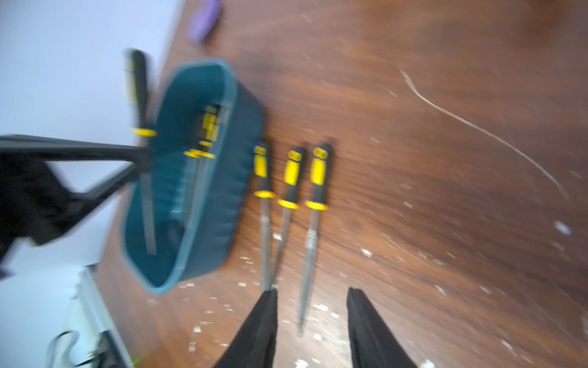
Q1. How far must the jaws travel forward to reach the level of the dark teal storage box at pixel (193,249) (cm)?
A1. About 9.7 cm

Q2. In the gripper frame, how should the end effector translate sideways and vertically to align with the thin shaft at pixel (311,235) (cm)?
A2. Right by 0.5 cm, down by 4.8 cm

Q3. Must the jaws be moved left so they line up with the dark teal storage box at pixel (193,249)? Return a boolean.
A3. True

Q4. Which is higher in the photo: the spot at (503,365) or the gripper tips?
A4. The gripper tips

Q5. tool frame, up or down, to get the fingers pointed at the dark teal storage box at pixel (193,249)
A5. Down

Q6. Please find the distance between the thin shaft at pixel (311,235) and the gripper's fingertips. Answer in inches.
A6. About 4.5 in

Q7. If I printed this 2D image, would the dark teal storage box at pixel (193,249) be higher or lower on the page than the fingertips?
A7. Higher

